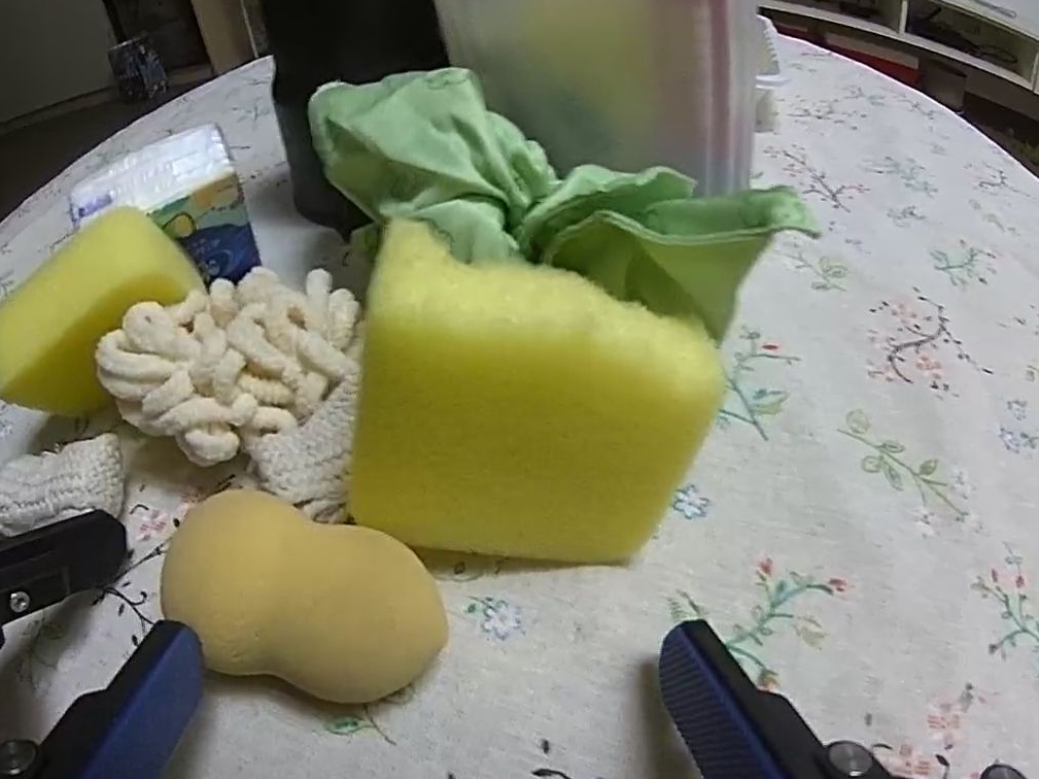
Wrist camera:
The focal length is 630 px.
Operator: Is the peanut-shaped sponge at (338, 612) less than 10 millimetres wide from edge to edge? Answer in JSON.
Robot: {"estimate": false}
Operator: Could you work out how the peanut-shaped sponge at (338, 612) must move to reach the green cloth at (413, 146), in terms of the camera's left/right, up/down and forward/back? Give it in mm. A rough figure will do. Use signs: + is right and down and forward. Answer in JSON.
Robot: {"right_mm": 12, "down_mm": -105, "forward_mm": 39}
